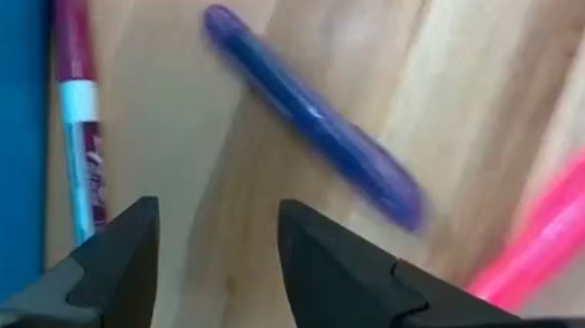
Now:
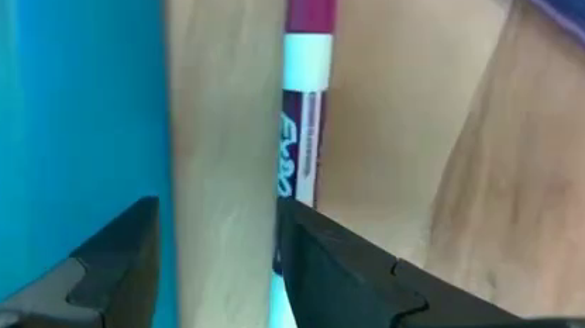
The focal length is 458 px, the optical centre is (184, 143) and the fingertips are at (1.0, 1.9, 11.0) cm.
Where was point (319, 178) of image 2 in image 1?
[101, 191]
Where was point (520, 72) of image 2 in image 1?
[250, 133]
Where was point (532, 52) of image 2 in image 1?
[257, 119]
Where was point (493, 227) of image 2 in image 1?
[232, 243]
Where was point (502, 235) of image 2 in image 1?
[238, 249]
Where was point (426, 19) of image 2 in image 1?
[191, 87]
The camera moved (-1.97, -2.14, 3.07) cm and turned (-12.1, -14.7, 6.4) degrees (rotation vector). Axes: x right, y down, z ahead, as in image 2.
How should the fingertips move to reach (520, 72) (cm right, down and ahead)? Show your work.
Match in image 1: (250, 133)
Lens distortion: small
With the camera's turn undone = (250, 133) rotated by (12.1, 14.7, -6.4) degrees = (374, 14)
Disparity in x = 374 − 520 = -146 px
Pixels from centre = 374 − 184 = 190 px
Depth = (focal length × move right − pixels from centre × move ahead) ÷ disparity = (458 × (-1.97) − 190 × 3.07) ÷ (-146) = (-902.26 − 583.3) ÷ (-146) = -1485.56 ÷ (-146) = 10.2 cm
Right of the camera = (x − centre x) × depth ÷ focal length = (520 − 184) × 10.2 ÷ 458 = 7.5 cm
Down from the camera = (y − centre y) × depth ÷ focal length = (72 − 143) × 10.2 ÷ 458 = -1.6 cm
Offset = (right, down, depth) − fingertips = (7.5, -1.6, 10.2) − (1.0, 1.9, 11.0) = (6.5, -3.5, -0.8) cm
Between the fingers? no
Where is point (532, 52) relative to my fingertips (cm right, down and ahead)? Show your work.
Match in image 1: (257, 119)
Lens distortion: small
With the camera's turn undone = (257, 119) rotated by (12.1, 14.7, -6.4) degrees = (382, -3)
Disparity in x = 382 − 532 = -150 px
Pixels from centre = 382 − 184 = 198 px
Depth = (focal length × move right − pixels from centre × move ahead) ÷ disparity = (458 × (-1.97) − 198 × 3.07) ÷ (-150) = (-902.26 − 607.86) ÷ (-150) = -1510.12 ÷ (-150) = 10.1 cm
Right of the camera = (x − centre x) × depth ÷ focal length = (532 − 184) × 10.1 ÷ 458 = 7.7 cm
Down from the camera = (y − centre y) × depth ÷ focal length = (52 − 143) × 10.1 ÷ 458 = -2.0 cm
Offset = (right, down, depth) − fingertips = (7.7, -2.0, 10.1) − (1.0, 1.9, 11.0) = (6.7, -3.9, -0.9) cm
Between the fingers? no
